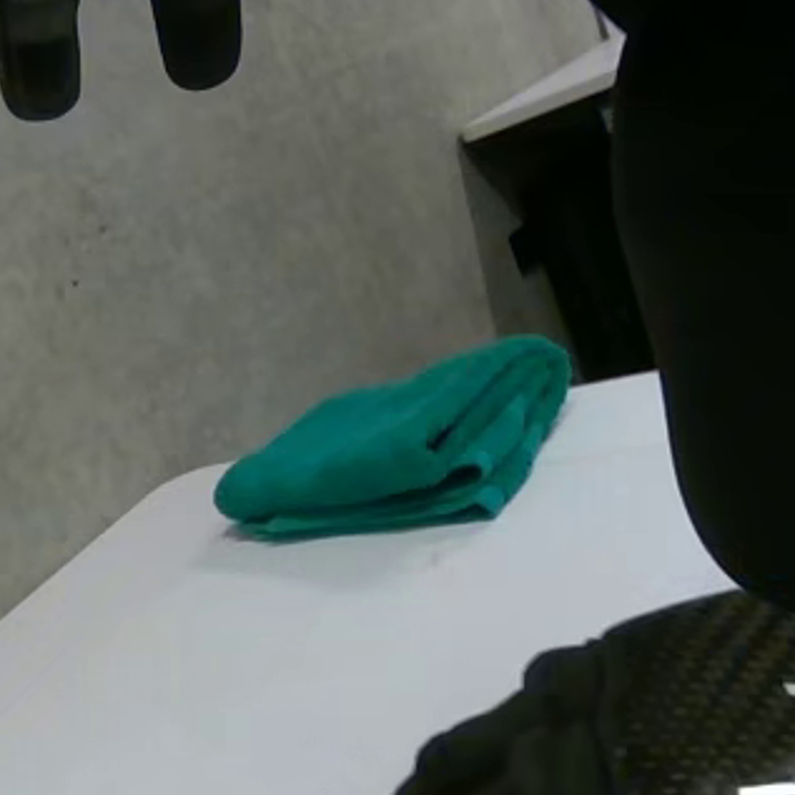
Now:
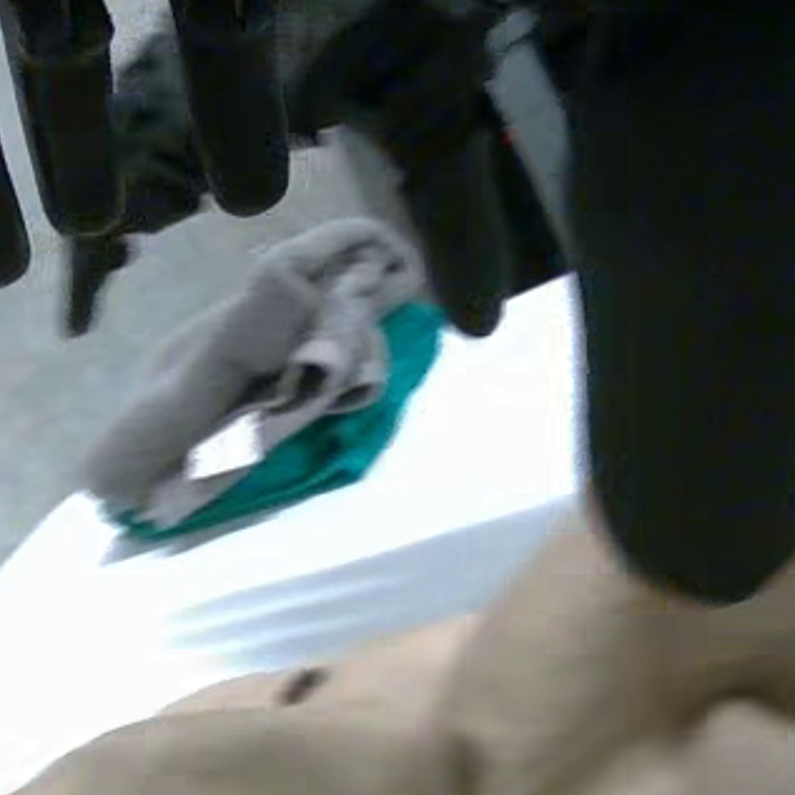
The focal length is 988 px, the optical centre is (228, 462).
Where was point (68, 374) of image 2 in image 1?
[186, 363]
